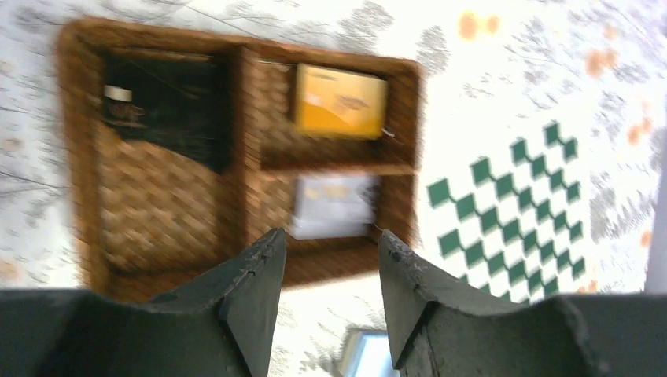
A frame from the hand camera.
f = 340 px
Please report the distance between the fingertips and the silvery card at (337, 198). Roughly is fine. 8 in
